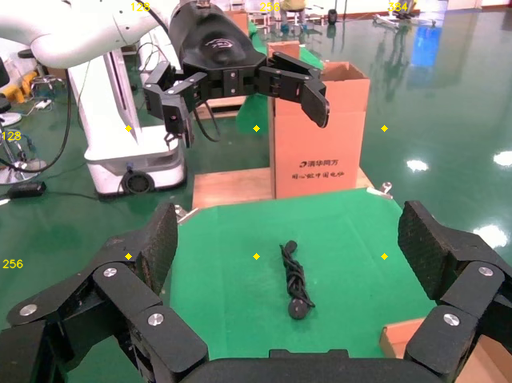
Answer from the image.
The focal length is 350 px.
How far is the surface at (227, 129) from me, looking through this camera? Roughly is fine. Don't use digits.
two hundred eighty-one centimetres
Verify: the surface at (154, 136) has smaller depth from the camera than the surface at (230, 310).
no
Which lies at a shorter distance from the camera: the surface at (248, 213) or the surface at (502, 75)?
the surface at (248, 213)
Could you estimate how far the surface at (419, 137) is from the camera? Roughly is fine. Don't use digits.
two hundred thirty-eight centimetres
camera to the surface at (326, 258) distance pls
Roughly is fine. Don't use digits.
seventy-six centimetres
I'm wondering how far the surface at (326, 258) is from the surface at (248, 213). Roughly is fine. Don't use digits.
twenty-five centimetres
